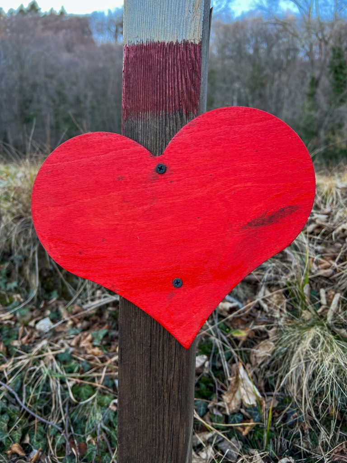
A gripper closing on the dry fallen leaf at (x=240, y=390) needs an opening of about 4.9 cm.
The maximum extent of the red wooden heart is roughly 26.1 cm.
